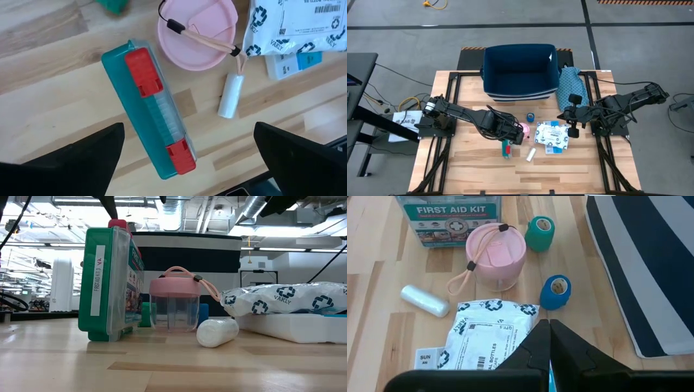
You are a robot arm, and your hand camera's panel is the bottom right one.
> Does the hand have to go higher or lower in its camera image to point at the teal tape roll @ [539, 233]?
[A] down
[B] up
[B]
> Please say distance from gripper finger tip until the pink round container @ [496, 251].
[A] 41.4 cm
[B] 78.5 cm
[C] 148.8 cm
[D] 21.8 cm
[D]
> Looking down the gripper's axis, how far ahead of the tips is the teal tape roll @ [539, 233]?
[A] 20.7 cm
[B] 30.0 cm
[B]
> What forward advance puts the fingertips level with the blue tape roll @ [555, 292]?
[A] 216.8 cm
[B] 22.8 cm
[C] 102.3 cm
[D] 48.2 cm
[B]
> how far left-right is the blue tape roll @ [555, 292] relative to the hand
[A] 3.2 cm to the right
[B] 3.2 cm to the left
[A]
